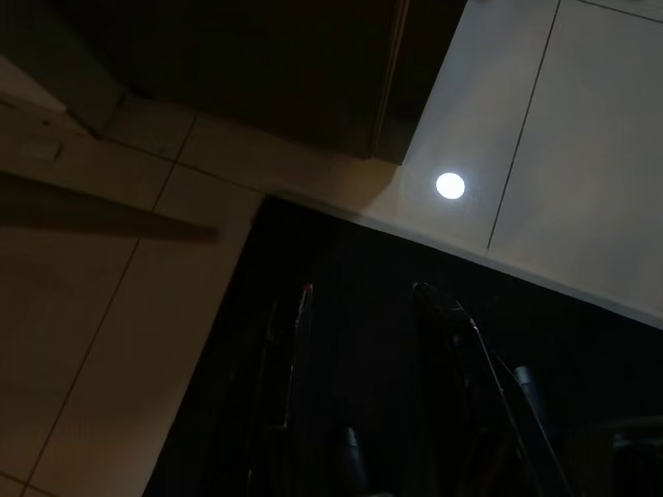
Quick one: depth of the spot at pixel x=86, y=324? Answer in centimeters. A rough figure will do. 74 centimeters
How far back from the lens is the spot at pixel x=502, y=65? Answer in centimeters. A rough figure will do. 81 centimeters
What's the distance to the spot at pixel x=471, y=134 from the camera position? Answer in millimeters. 781 millimeters
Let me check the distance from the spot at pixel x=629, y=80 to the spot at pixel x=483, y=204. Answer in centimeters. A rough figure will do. 41 centimeters
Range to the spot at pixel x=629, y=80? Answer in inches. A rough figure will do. 32 inches
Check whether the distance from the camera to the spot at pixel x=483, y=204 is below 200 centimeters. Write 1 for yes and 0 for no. 1
